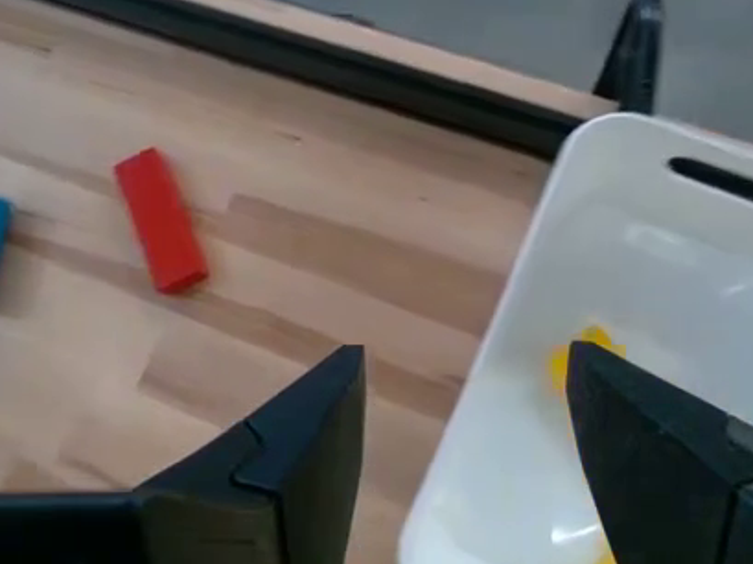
### A card covers exactly one half of the image, right or left. Which half must it be if the red bar is hidden?
left

### If an object sitting exactly at the photo's centre swapped places with the white tray @ column 750, row 299, which way would the white tray @ column 750, row 299 move, left or right?
left

### If you covered the right half of this photo with your hand, would most of the red bar still be visible?
yes

